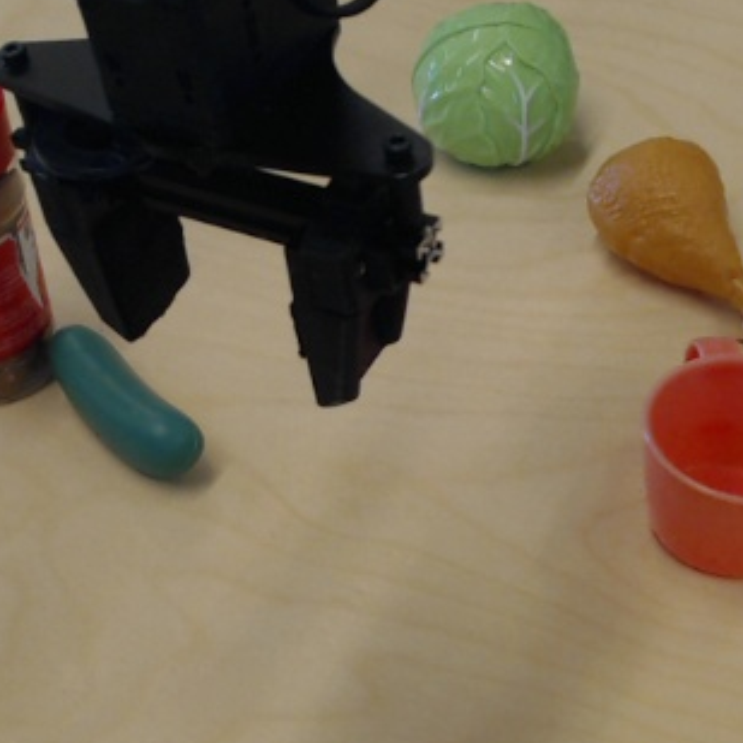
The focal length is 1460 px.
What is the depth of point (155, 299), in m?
0.34
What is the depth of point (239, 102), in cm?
27.4
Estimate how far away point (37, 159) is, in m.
0.31
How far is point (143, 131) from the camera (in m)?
0.28
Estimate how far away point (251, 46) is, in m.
0.27
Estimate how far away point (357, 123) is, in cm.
27.7
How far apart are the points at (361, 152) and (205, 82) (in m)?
0.03
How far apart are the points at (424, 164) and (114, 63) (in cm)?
6.1
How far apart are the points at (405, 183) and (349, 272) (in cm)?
2.2
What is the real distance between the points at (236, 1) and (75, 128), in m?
0.06
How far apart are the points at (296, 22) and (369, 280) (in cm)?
5.2
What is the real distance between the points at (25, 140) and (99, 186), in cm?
2.1
